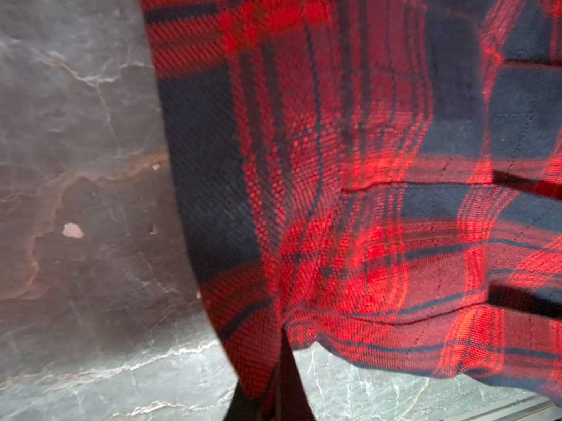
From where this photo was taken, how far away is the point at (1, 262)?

8.0 cm

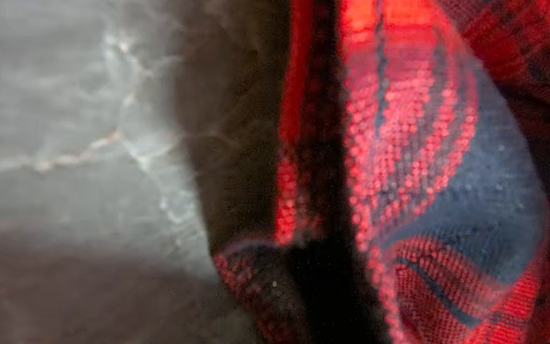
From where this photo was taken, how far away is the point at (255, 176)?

8.0 cm

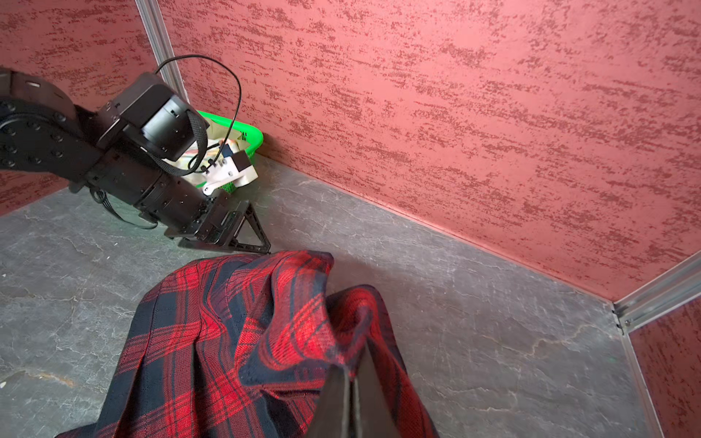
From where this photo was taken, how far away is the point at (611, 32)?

30.7 cm

